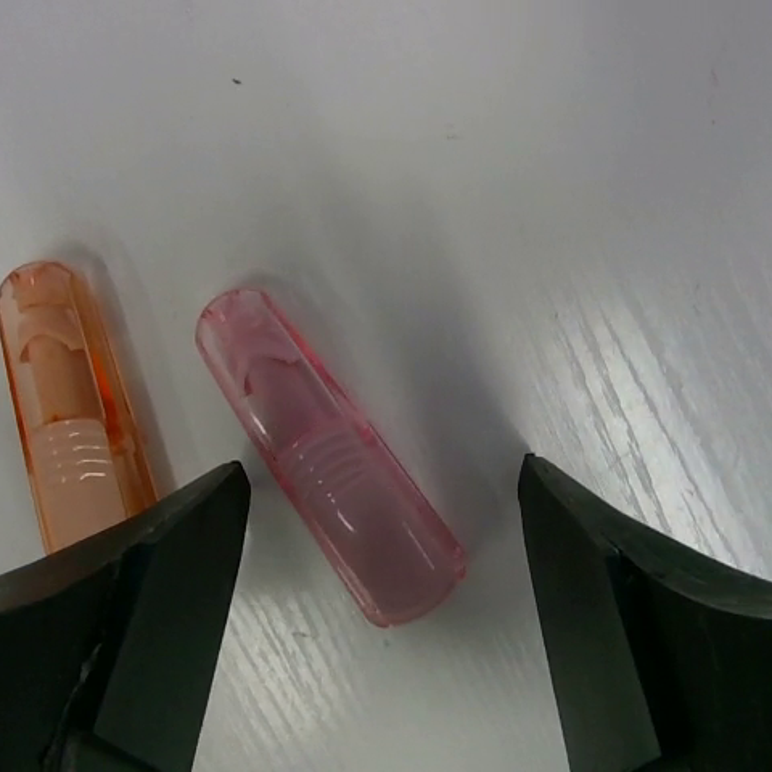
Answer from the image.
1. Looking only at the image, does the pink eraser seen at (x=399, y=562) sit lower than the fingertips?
yes
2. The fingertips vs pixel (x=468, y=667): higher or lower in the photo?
higher
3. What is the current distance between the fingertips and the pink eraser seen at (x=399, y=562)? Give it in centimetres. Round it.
2 cm
